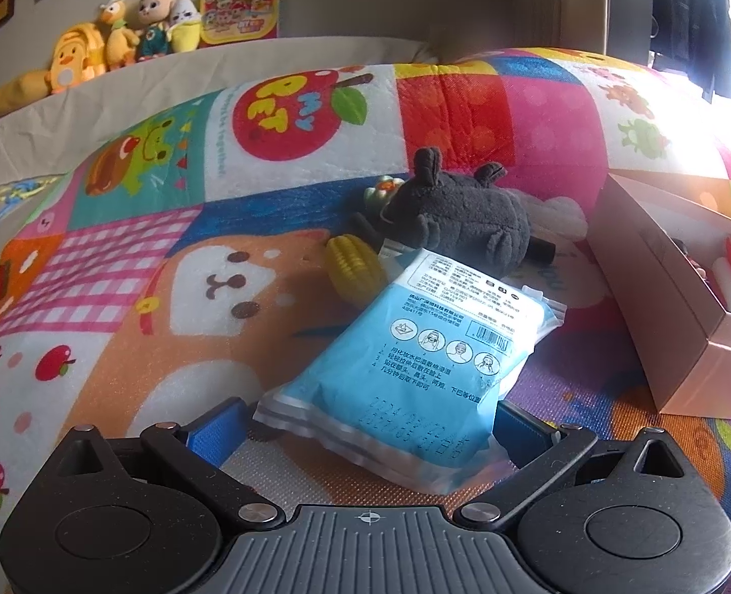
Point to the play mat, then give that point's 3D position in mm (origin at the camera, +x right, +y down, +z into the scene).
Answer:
(115,261), at (-213, -33, 270)

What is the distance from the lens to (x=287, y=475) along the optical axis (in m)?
0.133

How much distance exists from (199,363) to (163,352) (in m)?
0.026

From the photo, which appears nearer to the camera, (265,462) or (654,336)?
(265,462)

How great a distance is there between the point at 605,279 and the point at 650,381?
11.2cm

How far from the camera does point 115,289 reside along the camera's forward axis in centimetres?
23.3

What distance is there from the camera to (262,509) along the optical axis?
6.1 centimetres

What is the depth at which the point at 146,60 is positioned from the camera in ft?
2.692

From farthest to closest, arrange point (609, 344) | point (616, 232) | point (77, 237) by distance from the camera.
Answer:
point (77, 237) → point (616, 232) → point (609, 344)

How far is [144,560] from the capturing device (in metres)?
0.041

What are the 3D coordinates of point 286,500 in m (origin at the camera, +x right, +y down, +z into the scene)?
(-0.030, 0.076, 0.124)

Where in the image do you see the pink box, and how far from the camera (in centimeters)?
(672, 301), 15.8 centimeters

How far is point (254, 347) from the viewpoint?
19.2 centimetres

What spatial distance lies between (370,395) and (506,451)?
5.3cm

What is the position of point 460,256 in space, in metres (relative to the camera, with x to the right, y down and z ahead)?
(0.049, -0.021, 0.191)

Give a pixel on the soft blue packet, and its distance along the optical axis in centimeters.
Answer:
(418,362), 12.6 centimeters

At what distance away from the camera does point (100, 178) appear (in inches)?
14.42

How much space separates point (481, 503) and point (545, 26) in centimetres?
90.2

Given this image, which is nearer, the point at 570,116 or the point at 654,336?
the point at 654,336

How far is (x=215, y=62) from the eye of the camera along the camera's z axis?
0.809 meters
